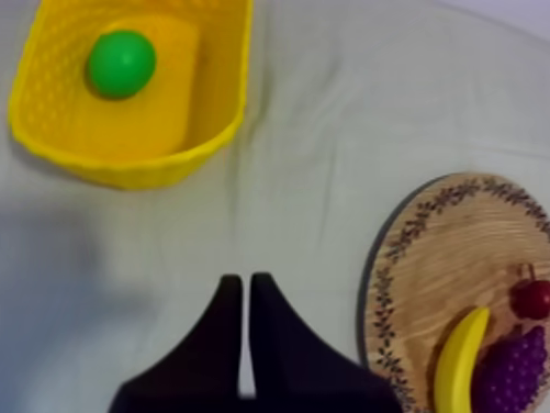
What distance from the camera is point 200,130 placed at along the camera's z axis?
42.0 cm

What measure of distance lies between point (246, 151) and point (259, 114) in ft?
0.149

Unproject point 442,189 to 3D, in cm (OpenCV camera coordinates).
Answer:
(19.6, -2.0, 46.8)

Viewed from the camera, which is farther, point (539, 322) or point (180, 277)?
point (539, 322)

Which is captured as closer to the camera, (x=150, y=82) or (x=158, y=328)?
(x=158, y=328)

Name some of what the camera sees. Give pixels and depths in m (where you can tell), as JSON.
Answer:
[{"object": "yellow basket", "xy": [200, 143]}, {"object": "green pear", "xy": [121, 63], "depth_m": 0.372}, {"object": "banana", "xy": [459, 356], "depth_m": 0.403}, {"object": "round wooden board", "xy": [441, 236], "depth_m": 0.462}]

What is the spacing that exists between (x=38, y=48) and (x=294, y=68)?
0.283m

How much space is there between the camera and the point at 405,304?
435 millimetres

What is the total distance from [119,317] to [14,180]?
0.183m

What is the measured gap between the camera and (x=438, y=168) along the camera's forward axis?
490 mm

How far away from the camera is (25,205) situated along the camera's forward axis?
38.4 cm

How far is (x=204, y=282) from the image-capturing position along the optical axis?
40.8 centimetres

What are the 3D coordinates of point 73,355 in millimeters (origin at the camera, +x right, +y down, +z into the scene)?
(-195, 146, 362)

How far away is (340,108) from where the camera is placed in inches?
18.93

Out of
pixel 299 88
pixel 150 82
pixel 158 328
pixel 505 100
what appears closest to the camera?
pixel 158 328

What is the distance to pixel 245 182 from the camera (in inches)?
17.31

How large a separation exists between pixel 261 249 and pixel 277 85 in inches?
7.35

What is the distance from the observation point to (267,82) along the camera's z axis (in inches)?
18.40
